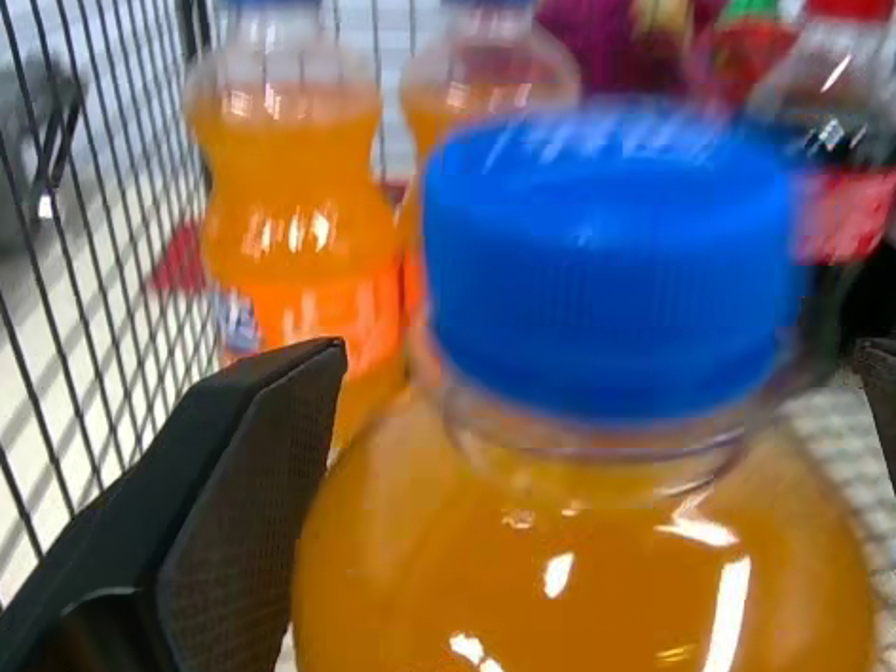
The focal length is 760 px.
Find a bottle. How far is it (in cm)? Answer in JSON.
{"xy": [300, 253], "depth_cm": 22.3}
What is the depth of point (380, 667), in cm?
7.0
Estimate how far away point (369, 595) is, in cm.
7.1
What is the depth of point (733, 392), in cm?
6.6
